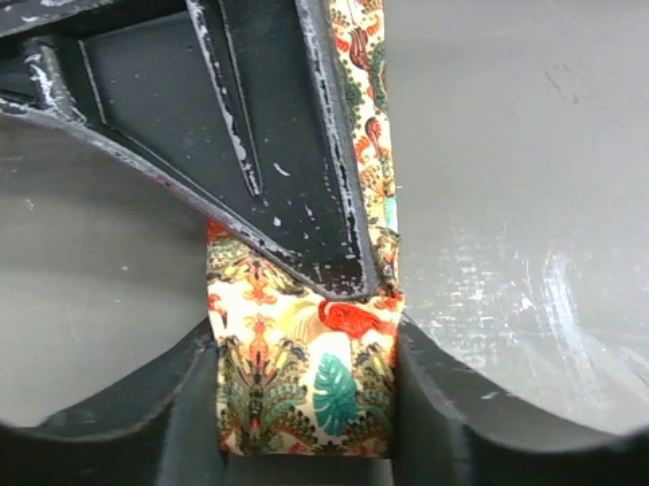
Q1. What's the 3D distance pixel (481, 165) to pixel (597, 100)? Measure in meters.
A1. That's roughly 0.053 meters.

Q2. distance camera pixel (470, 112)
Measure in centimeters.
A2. Somewhere near 18.6 centimeters.

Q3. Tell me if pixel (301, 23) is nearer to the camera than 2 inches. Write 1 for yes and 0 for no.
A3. 0

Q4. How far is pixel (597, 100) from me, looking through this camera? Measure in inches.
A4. I'd say 7.5 inches.

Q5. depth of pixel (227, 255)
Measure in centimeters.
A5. The camera is 13.0 centimeters from pixel (227, 255).

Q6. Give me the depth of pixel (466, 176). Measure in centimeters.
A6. Depth: 17.5 centimeters.

